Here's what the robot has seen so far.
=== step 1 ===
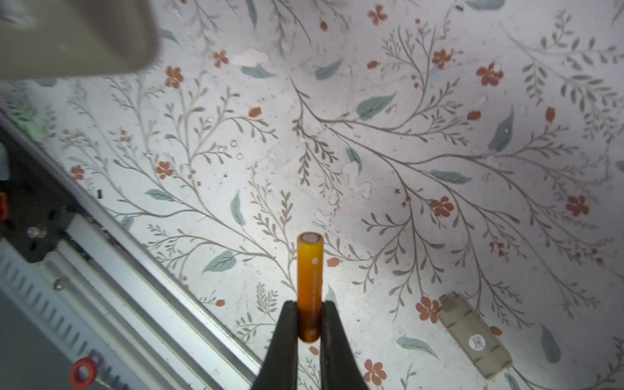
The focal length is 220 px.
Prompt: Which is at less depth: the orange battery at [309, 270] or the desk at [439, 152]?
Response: The orange battery

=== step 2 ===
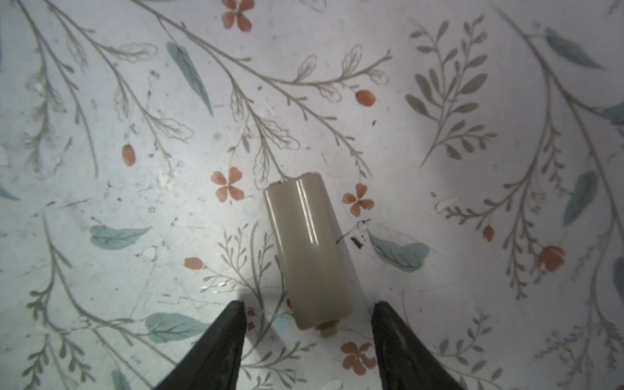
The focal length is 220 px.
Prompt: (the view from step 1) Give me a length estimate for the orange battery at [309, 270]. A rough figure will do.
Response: 0.04 metres

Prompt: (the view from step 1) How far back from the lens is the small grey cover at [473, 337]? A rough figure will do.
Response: 0.16 metres

